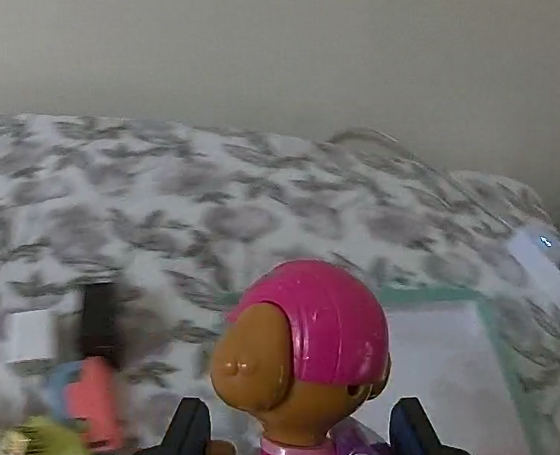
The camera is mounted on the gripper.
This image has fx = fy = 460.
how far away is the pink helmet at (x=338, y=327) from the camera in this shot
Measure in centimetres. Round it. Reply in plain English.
The scene depth at the pink helmet at (x=338, y=327) is 9 cm.

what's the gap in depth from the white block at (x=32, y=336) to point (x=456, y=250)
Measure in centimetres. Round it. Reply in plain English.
Depth-wise, point (x=456, y=250) exceeds the white block at (x=32, y=336) by 17 cm.

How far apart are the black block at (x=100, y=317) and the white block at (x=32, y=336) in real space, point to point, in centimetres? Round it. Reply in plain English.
As the crow flies, the black block at (x=100, y=317) to the white block at (x=32, y=336) is 5 cm.

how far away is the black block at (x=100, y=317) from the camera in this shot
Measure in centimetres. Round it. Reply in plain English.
The camera's distance to the black block at (x=100, y=317) comes out to 29 cm.

